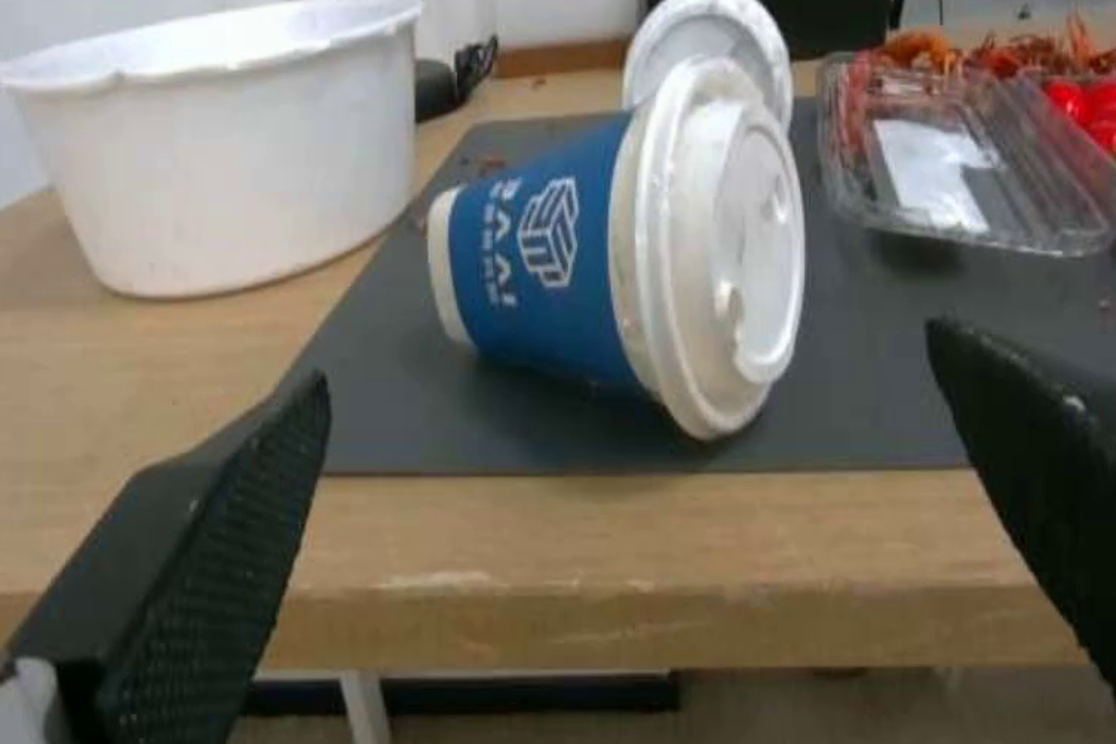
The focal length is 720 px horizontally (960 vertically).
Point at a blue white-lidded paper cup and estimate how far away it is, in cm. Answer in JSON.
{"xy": [635, 263], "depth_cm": 20.0}
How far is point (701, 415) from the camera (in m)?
0.214
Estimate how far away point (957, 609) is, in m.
0.186
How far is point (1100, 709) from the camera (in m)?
1.038
